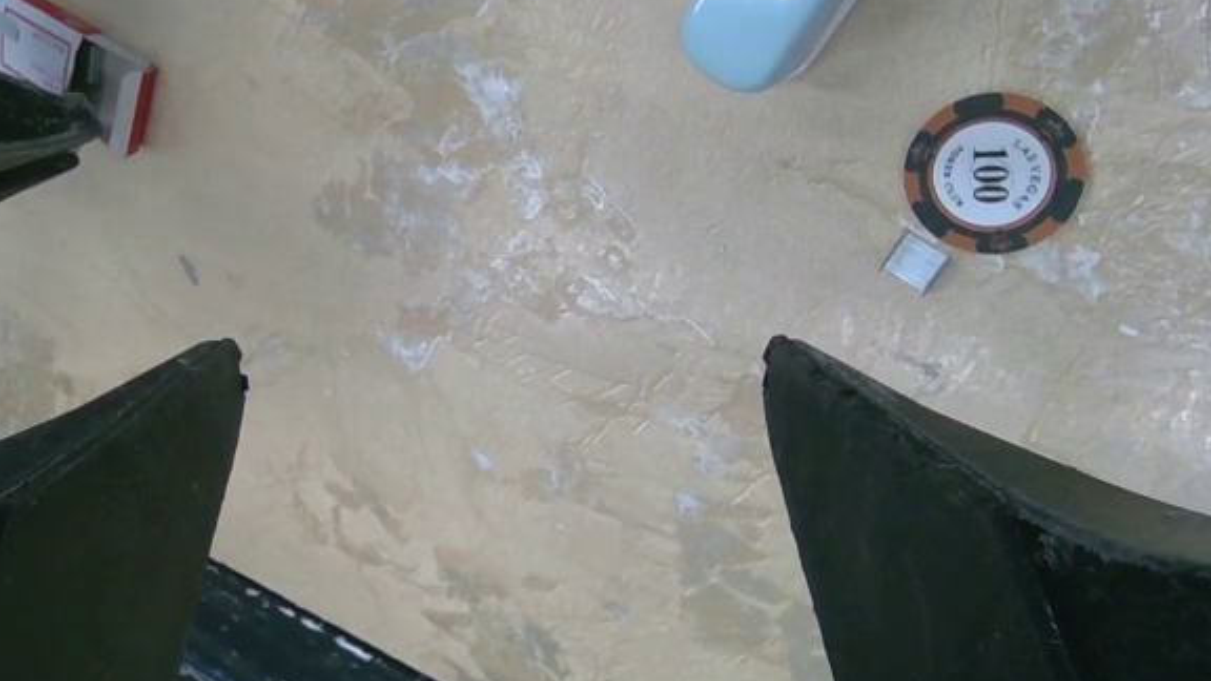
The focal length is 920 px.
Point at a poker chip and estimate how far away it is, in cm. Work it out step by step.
Position in the image: (997, 160)
Edges: (995, 93), (995, 253)
Size in pixels = 253 - 93 = 160 px
Physical size ≈ 3.9 cm
Distance from the camera = focal length * physical size / size in pixels = 920 * 3.9 / 160 = 22.4 cm
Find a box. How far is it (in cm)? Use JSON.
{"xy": [38, 45], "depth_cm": 37.9}
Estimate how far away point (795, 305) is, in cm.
25.8
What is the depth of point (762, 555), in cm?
28.2
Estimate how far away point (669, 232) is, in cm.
27.1
